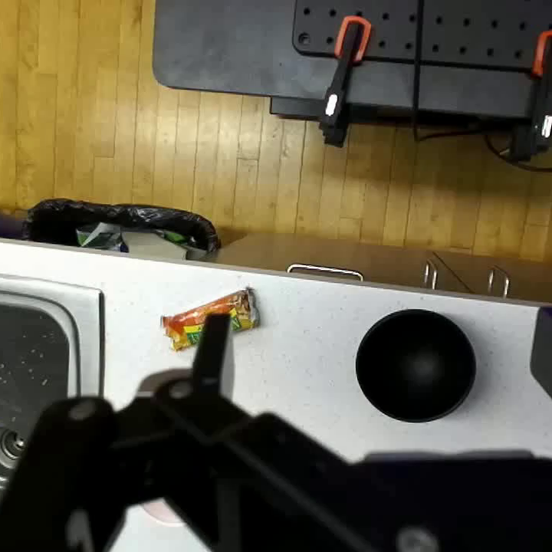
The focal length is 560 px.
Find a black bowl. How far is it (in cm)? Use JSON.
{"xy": [415, 366], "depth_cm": 64.4}
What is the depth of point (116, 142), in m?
1.625
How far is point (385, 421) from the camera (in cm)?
66.2
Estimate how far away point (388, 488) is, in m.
0.080
